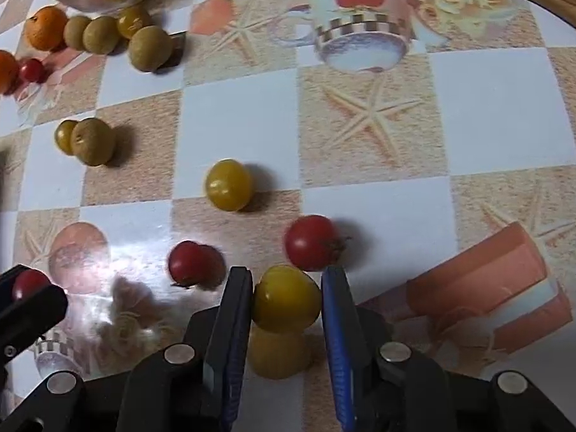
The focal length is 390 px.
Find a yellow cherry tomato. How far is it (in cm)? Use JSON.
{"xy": [288, 299], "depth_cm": 10.7}
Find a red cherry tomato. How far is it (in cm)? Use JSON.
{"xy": [313, 244], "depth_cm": 14.8}
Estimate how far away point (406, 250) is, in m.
0.156
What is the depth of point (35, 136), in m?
0.242
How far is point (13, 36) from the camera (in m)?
0.299
